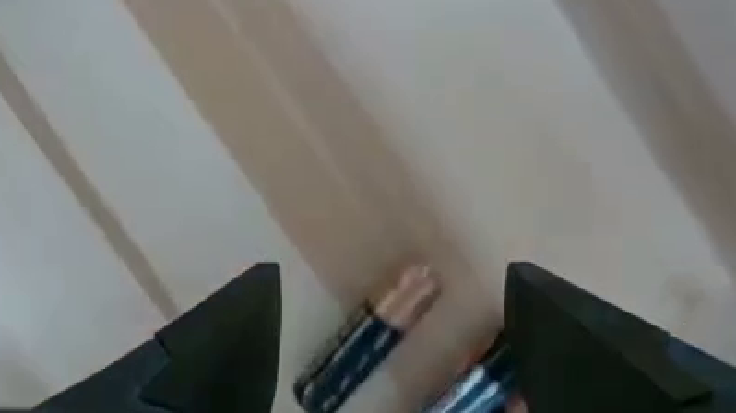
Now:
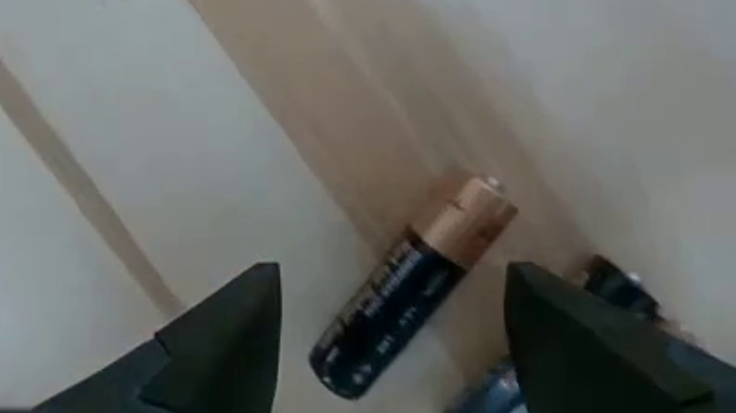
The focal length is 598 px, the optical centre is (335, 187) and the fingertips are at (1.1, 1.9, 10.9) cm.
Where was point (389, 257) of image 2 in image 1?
[351, 319]
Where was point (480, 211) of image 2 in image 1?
[415, 289]
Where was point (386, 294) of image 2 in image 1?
[348, 345]
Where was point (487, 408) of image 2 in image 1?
out of view
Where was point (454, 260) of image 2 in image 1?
[396, 325]
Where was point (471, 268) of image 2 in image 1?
[409, 331]
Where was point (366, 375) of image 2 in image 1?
[332, 404]
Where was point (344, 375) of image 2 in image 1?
[316, 403]
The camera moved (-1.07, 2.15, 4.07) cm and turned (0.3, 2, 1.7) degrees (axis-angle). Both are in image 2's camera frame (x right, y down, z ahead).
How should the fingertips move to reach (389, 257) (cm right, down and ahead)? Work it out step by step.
Match in image 1: (351, 319)
Lens distortion: small
Corrected for the turn = (351, 319) rotated by (-0.3, -2, -1.7) degrees = (334, 322)
Disparity in y = 322 - 257 = 65 px
Pixels from centre = 322 - 187 = 135 px
Depth = (focal length · move down - pixels from centre · move ahead) / disparity = (598 · 2.15 - 135 · 4.07) / 65 = (1285.7 - 549.45) / 65 = 736.25 / 65 = 11.3 cm
Right of the camera = (x - centre x) · depth / focal length = (389 - 335) · 11.3 / 598 = 1.0 cm
Down from the camera = (y - centre y) · depth / focal length = (257 - 187) · 11.3 / 598 = 1.3 cm
From the fingertips = (right, down, depth) - fingertips = (1.0, 1.3, 11.3) - (1.1, 1.9, 10.9) = (-0.1, -0.6, 0.4) cm
If I closed now, would that point be between the fingertips? maybe
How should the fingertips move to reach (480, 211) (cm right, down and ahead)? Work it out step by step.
Match in image 1: (415, 289)
Lens distortion: small
Corrected for the turn = (415, 289) rotated by (-0.3, -2, -1.7) degrees = (397, 290)
Disparity in x = 397 - 480 = -83 px
Pixels from centre = 397 - 335 = 62 px
Depth = (focal length · move right - pixels from centre · move ahead) / disparity = (598 · (-1.07) - 62 · 4.07) / (-83) = (-639.86 - 252.34) / (-83) = -892.2 / (-83) = 10.7 cm
Right of the camera = (x - centre x) · depth / focal length = (480 - 335) · 10.7 / 598 = 2.6 cm
Down from the camera = (y - centre y) · depth / focal length = (211 - 187) · 10.7 / 598 = 0.4 cm
From the fingertips = (right, down, depth) - fingertips = (2.6, 0.4, 10.7) - (1.1, 1.9, 10.9) = (1.5, -1.5, -0.2) cm
If I closed now, would that point be between the fingertips? maybe
